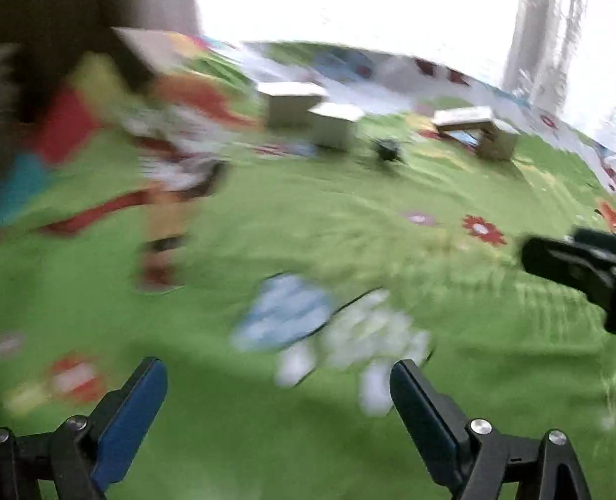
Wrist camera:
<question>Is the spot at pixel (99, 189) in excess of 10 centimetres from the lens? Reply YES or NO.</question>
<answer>YES</answer>
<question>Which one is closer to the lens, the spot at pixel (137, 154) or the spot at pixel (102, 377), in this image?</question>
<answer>spot at pixel (102, 377)</answer>
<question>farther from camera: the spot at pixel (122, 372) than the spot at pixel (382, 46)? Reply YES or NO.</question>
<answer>NO</answer>
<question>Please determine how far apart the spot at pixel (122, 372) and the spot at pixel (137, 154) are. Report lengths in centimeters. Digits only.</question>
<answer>19.3</answer>
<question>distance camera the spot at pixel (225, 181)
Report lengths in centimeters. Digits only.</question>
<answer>24.5</answer>
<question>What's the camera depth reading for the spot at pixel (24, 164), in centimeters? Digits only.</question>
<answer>15.3</answer>
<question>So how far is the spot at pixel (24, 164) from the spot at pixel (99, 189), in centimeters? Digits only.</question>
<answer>7.2</answer>
